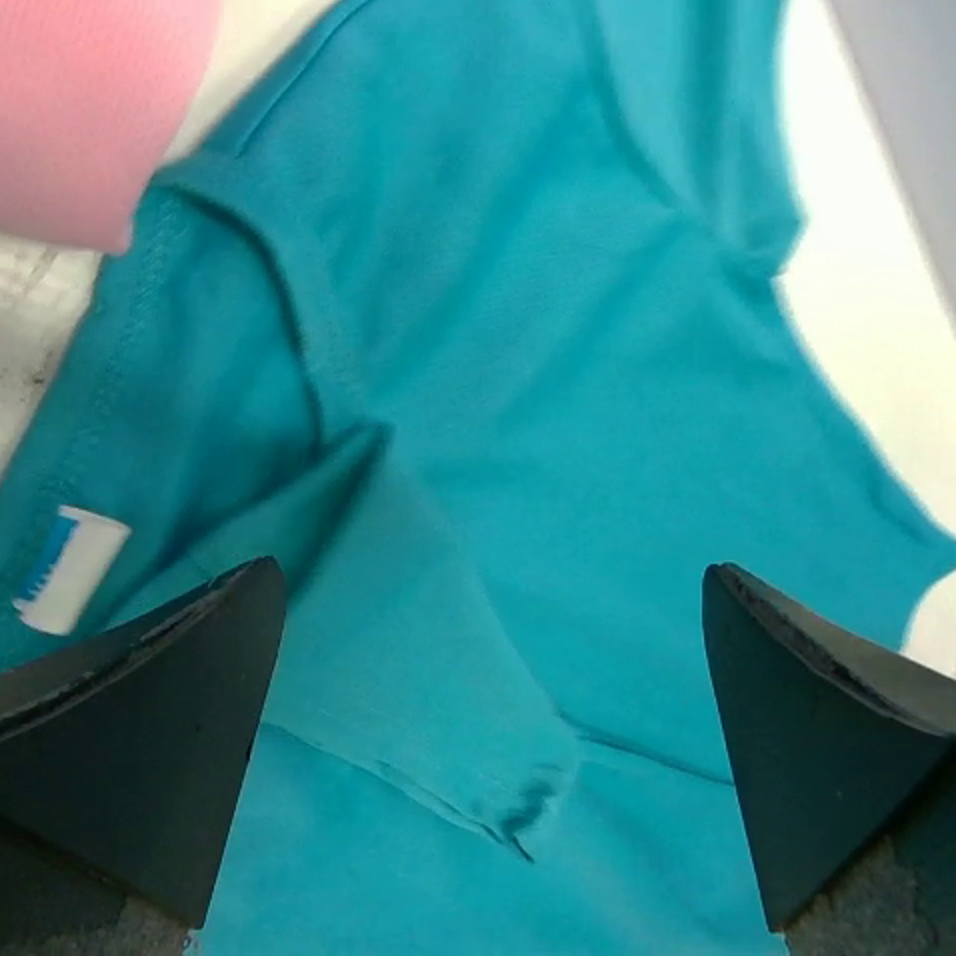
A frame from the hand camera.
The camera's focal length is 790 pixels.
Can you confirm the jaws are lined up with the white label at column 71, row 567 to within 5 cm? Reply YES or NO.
NO
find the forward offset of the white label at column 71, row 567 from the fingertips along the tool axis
Close to 11 mm.
